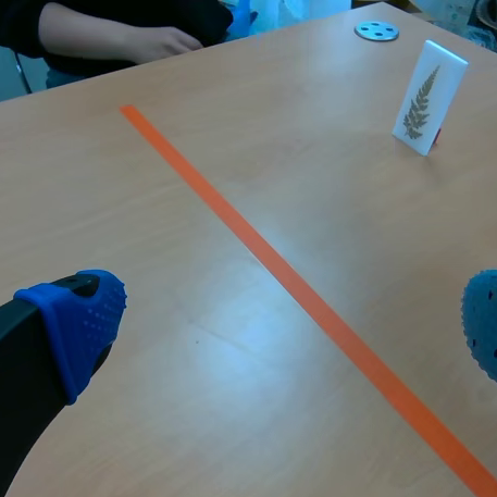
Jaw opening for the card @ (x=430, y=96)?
0.054 meters wide.
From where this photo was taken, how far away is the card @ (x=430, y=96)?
Depth: 0.478 meters.
